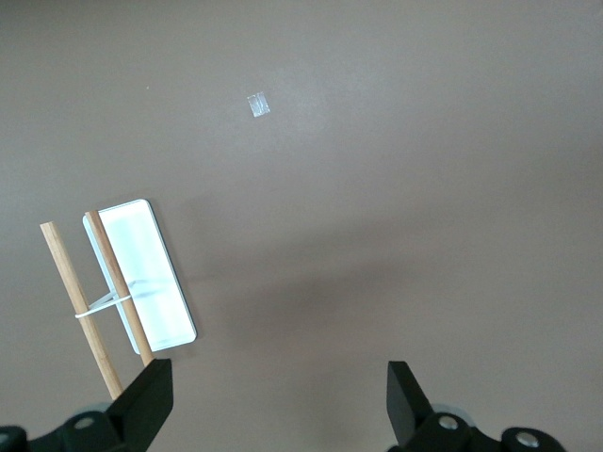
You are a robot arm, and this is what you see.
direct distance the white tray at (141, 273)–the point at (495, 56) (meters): 0.61
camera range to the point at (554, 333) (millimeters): 581
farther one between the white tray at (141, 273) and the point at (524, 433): white tray at (141, 273)
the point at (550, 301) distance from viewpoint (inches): 22
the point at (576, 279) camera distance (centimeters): 56
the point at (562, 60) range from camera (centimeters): 50
